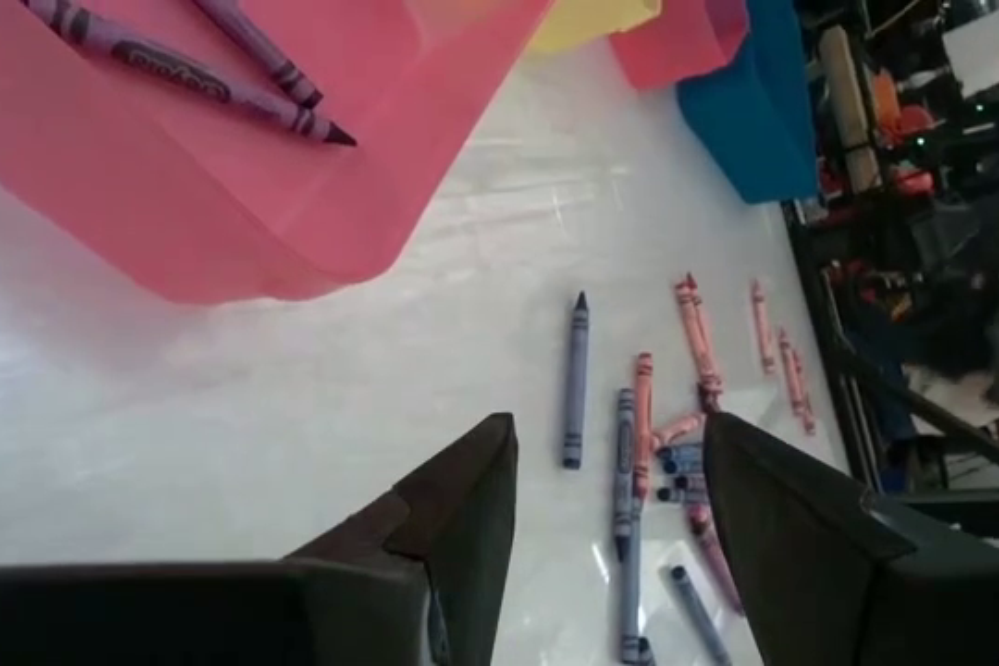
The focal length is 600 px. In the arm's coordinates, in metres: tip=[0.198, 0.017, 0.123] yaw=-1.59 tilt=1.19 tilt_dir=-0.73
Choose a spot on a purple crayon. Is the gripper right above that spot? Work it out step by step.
Purple crayon: pixel (82, 28)
Spot straight below the gripper: (240, 497)
Error right in the picture ≈ -0.073 m
Error up in the picture ≈ 0.099 m
Picture right, in the arm's axes = (cos(yaw), sin(yaw)) = (cos(-1.59), sin(-1.59)) = (-0.019, -1.000)
Picture up, in the arm's axes = (-sin(yaw), cos(yaw)) = (1.000, -0.019)
Move = error right · picture right + error up · picture up = -0.073 · (-0.019, -1.000) + 0.099 · (1.000, -0.019) = (0.100, 0.071) m
Goal = tip + move = (0.198, 0.017) + (0.100, 0.071) = (0.298, 0.088) m
Length of the move = √(0.100² + 0.071²) = 0.123 m
Lined up (within 0.02 m)? 0.123 ≥ 0.02, so no
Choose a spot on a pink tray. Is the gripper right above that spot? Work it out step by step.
Pink tray: pixel (235, 213)
Spot straight below the gripper: (240, 497)
Error right in the picture ≈ -0.051 m
Error up in the picture ≈ 0.037 m
Picture right, in the arm's axes = (cos(yaw), sin(yaw)) = (cos(-1.59), sin(-1.59)) = (-0.019, -1.000)
Picture up, in the arm's axes = (-sin(yaw), cos(yaw)) = (1.000, -0.019)
Move = error right · picture right + error up · picture up = -0.051 · (-0.019, -1.000) + 0.037 · (1.000, -0.019) = (0.038, 0.050) m
Goal = tip + move = (0.198, 0.017) + (0.038, 0.050) = (0.236, 0.067) m
Length of the move = √(0.038² + 0.050²) = 0.063 m
Lined up (within 0.02 m)? 0.063 ≥ 0.02, so no
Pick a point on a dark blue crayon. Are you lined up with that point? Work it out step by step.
Dark blue crayon: pixel (620, 528)
Spot straight below the gripper: (240, 497)
Error right in the picture ≈ 0.196 m
Error up in the picture ≈ 0.011 m (measured parallel to the ground, though from here the point appears below the landing spot)
Picture right, in the arm's axes = (cos(yaw), sin(yaw)) = (cos(-1.59), sin(-1.59)) = (-0.019, -1.000)
Picture up, in the arm's axes = (-sin(yaw), cos(yaw)) = (1.000, -0.019)
Move = error right · picture right + error up · picture up = 0.196 · (-0.019, -1.000) + 0.011 · (1.000, -0.019) = (0.007, -0.196) m
Goal = tip + move = (0.198, 0.017) + (0.007, -0.196) = (0.205, -0.179) m
Length of the move = √(0.007² + (-0.196)²) = 0.196 m
Lined up (within 0.02 m)? 0.196 ≥ 0.02, so no
